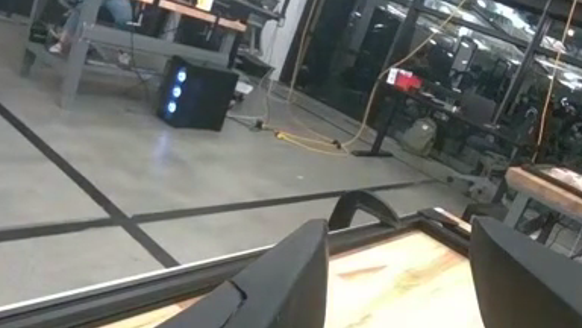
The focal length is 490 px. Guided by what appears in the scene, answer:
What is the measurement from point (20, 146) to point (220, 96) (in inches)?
64.04

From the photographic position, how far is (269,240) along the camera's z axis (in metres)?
2.619

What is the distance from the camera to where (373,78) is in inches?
208.70

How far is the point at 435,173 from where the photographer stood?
5038mm

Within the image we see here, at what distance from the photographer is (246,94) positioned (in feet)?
17.155

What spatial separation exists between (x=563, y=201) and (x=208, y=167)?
223.2 cm

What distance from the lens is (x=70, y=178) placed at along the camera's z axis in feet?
8.535

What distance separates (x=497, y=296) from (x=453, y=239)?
740 mm

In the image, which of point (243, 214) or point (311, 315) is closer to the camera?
point (311, 315)

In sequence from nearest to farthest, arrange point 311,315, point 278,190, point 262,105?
point 311,315 < point 278,190 < point 262,105

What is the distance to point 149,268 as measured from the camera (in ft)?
6.777

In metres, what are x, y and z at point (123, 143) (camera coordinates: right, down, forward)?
(-1.043, -0.132, 3.281)

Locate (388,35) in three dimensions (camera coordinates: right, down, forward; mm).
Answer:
(1066, -1391, 5209)

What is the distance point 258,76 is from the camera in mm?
5509

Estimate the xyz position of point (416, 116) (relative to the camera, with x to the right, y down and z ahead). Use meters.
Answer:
(1.345, -0.511, 5.129)

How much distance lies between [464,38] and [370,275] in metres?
4.706

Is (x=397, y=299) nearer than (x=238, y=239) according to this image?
Yes

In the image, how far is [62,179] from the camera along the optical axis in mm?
2562

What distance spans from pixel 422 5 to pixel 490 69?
102.3 cm

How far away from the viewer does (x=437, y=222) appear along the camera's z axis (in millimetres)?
829

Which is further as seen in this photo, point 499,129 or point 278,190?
point 499,129

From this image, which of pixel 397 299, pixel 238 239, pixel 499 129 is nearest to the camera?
pixel 397 299

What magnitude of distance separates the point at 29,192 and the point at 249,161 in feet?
5.227
